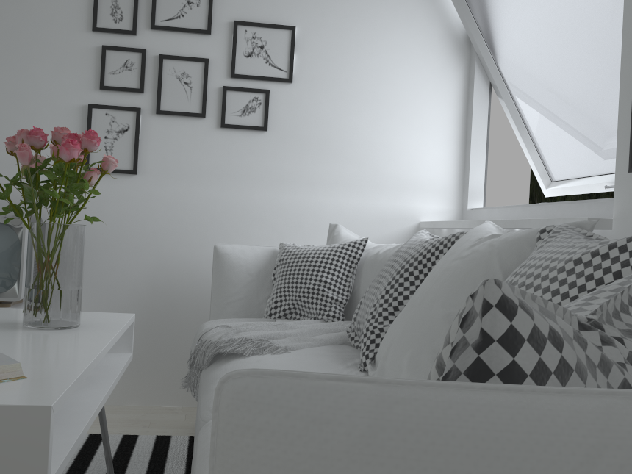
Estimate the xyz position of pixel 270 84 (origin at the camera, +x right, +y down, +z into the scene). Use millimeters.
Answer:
(-213, -719, 3048)

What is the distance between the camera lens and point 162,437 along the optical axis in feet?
8.38

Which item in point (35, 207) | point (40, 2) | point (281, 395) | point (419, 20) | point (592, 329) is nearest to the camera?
point (281, 395)

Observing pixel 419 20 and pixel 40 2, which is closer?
pixel 40 2

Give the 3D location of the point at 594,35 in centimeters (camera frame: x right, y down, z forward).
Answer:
(100, -73, 236)

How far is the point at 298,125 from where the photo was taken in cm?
307

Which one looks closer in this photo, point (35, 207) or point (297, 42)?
point (35, 207)

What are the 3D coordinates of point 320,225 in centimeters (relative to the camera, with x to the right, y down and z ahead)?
(2, -6, 310)

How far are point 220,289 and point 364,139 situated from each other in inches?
39.8

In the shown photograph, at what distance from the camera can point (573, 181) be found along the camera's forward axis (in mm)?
2933

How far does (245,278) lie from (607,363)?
2.33m

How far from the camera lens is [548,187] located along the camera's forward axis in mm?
3140

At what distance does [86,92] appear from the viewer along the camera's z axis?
2.92 m

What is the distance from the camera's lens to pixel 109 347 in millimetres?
1750

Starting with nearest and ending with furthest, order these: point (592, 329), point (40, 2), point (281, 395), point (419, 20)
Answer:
point (281, 395) → point (592, 329) → point (40, 2) → point (419, 20)

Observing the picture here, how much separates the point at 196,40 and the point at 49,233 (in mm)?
1471

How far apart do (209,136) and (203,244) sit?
19.8 inches

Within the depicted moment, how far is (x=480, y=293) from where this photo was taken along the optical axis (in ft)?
1.27

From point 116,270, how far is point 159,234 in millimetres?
252

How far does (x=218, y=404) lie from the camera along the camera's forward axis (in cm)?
33

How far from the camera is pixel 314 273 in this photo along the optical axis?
253cm

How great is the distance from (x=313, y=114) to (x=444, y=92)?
0.66 meters

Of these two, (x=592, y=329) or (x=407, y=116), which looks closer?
(x=592, y=329)
